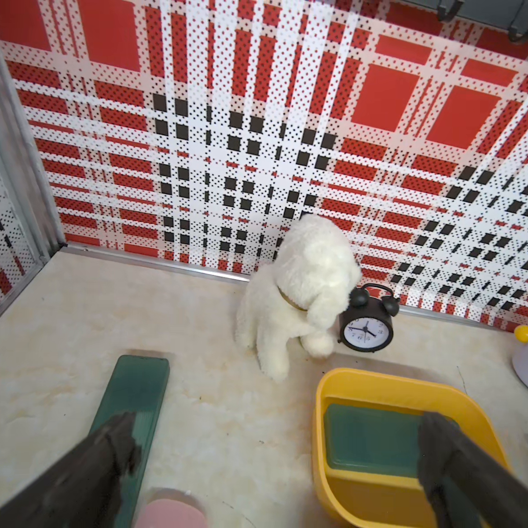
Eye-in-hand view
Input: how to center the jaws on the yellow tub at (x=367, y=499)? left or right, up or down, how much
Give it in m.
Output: Right by 0.113 m, down by 0.314 m
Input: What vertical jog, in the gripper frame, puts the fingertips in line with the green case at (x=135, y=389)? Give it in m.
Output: Down by 0.222 m
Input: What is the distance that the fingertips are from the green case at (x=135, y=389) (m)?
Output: About 0.351 m
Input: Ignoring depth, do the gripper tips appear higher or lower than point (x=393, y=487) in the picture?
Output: Higher
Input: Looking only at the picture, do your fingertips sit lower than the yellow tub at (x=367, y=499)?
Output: No
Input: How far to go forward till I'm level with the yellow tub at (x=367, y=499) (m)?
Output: About 0.135 m
